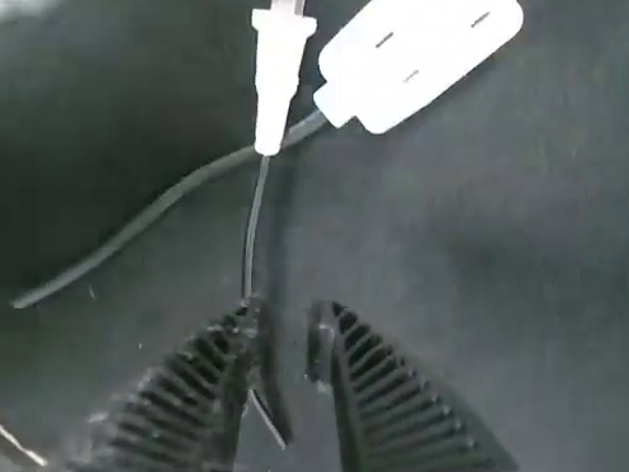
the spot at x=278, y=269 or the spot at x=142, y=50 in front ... The spot at x=142, y=50.
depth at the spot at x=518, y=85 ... 0.174m.
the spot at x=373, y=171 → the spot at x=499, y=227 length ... 0.047m.
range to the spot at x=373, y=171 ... 0.186m.
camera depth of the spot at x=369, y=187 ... 0.188m.
